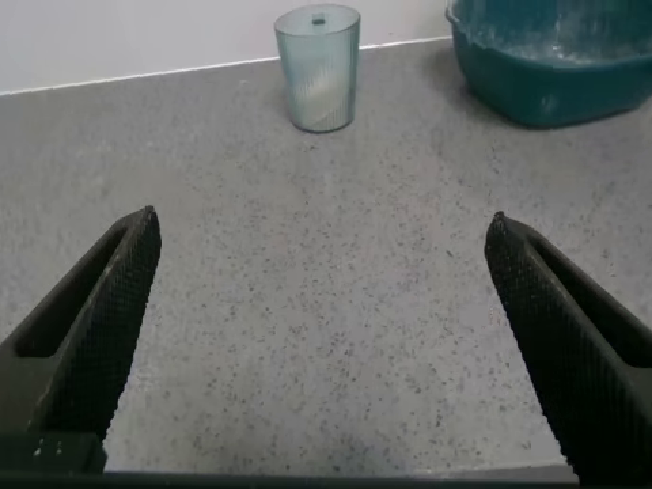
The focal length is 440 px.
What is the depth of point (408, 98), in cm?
51.1
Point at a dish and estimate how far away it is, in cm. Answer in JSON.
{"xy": [564, 75], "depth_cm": 36.7}
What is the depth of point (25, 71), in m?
0.64
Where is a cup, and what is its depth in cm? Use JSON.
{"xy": [317, 67], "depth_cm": 42.2}
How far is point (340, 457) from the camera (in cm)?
24.6
